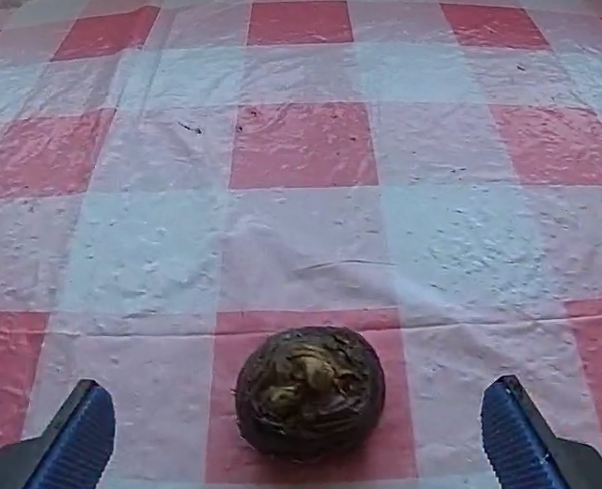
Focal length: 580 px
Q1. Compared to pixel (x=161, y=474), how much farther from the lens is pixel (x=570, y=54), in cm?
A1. ~14.2cm

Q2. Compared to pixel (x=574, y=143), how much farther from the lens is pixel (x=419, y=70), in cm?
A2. ~3.7cm

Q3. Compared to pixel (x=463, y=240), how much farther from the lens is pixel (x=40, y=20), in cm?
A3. ~13.1cm

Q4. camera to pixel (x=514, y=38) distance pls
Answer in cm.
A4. ~29.4cm

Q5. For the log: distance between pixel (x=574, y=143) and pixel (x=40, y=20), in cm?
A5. ~31.9cm

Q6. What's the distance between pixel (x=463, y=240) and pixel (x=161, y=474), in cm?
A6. ~12.4cm

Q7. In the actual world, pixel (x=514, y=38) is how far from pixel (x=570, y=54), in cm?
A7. ~3.3cm

